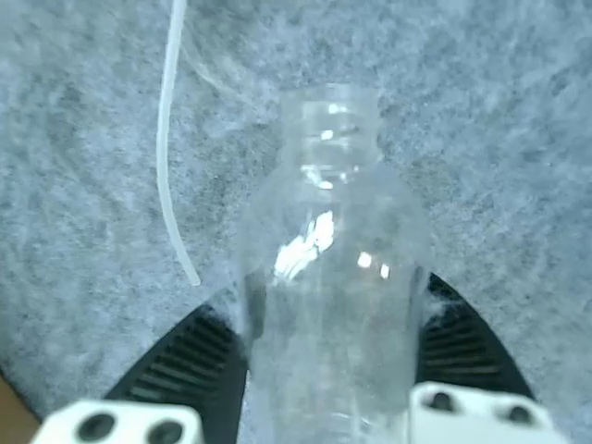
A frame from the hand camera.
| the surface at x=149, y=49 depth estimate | 12 centimeters |
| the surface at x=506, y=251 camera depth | 13 centimeters |
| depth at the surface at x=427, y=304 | 11 centimeters |
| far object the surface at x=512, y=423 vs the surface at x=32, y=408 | the surface at x=32, y=408 |
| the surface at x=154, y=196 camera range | 14 centimeters |
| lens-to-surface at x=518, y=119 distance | 12 centimeters |
